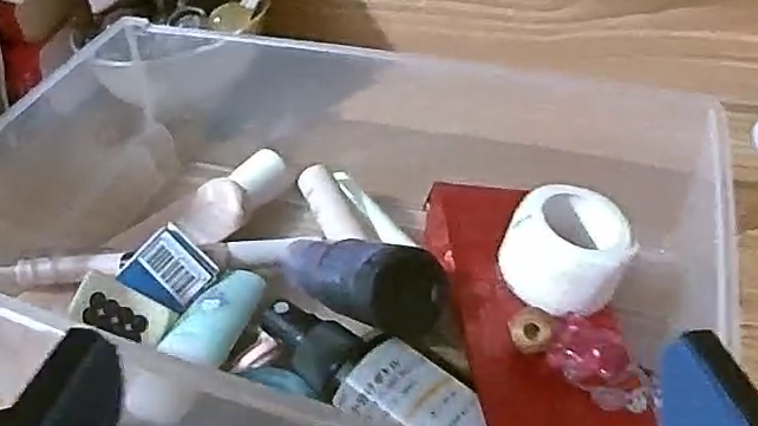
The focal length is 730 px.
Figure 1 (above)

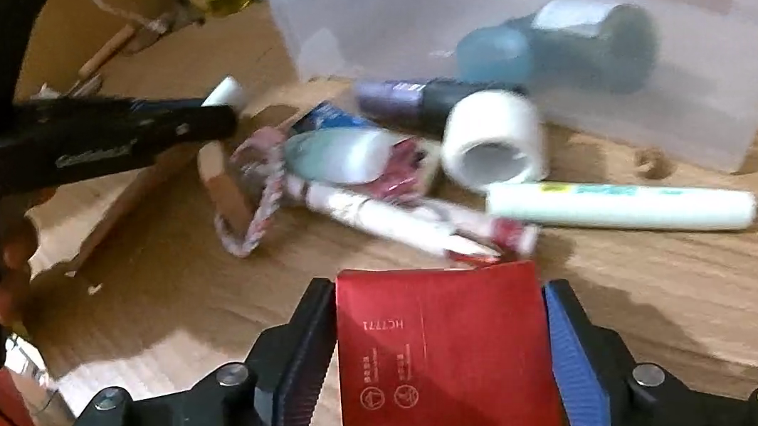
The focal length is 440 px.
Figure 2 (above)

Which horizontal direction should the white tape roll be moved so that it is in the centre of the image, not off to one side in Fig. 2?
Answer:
Left
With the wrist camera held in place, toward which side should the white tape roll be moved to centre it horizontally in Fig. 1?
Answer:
Left
